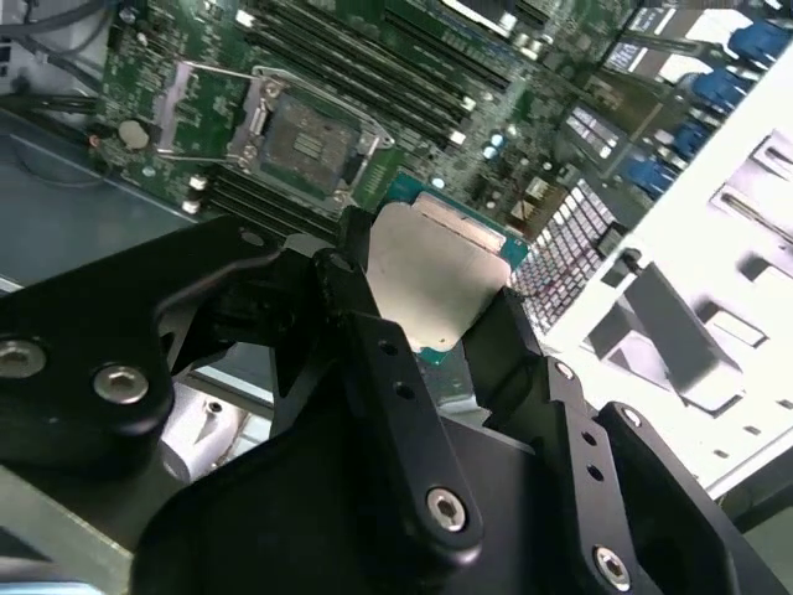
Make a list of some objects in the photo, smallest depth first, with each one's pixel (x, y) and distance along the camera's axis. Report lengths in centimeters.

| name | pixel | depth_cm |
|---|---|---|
| blue plastic connector | [762, 42] | 18.8 |
| blue plastic connector | [721, 89] | 19.5 |
| blue plastic connector | [692, 136] | 21.2 |
| blue plastic connector | [654, 177] | 21.6 |
| black memory slot | [332, 32] | 30.6 |
| black memory slot | [472, 67] | 30.9 |
| black cable | [20, 161] | 32.8 |
| green computer motherboard | [320, 105] | 32.9 |
| black cable | [29, 44] | 33.1 |
| black cable | [17, 103] | 34.7 |
| black memory slot | [232, 192] | 36.3 |
| silver metal cylinder | [201, 429] | 44.8 |

